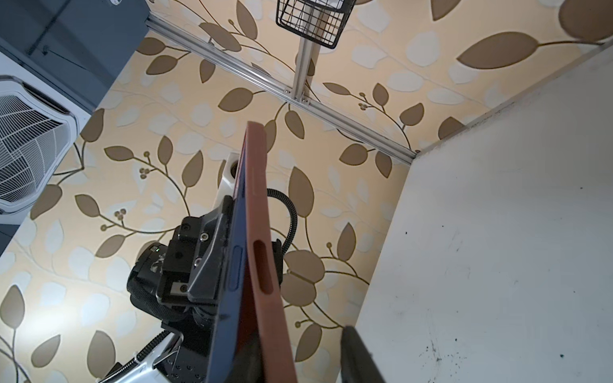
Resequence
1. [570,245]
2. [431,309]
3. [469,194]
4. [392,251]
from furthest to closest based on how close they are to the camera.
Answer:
1. [392,251]
2. [469,194]
3. [431,309]
4. [570,245]

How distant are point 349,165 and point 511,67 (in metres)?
0.479

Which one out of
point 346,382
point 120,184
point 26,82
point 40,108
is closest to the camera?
point 346,382

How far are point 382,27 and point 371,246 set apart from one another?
0.570 metres

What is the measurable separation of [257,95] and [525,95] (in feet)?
2.281

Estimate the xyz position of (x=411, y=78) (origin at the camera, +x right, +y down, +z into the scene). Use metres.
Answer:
(0.237, -0.240, 0.606)

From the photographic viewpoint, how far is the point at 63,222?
736 mm

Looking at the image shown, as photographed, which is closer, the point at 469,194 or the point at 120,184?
the point at 469,194

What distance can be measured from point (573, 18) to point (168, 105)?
929 millimetres

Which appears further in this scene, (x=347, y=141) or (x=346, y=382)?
(x=347, y=141)

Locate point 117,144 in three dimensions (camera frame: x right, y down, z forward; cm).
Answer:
(-56.5, -13.2, 79.0)

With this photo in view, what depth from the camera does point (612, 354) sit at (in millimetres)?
231

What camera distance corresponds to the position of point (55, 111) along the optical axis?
1.928 m

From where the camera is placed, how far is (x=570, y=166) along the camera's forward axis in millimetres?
339

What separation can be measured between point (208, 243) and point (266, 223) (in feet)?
0.421

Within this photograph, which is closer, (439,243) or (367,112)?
(439,243)

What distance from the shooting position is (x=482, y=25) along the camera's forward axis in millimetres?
441

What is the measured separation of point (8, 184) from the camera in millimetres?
1771

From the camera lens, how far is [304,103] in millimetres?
875

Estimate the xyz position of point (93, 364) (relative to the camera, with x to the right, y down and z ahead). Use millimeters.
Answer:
(-558, 421, 693)

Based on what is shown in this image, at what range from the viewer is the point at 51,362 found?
68.3 centimetres

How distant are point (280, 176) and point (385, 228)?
371 millimetres

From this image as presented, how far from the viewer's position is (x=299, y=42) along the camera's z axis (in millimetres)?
621
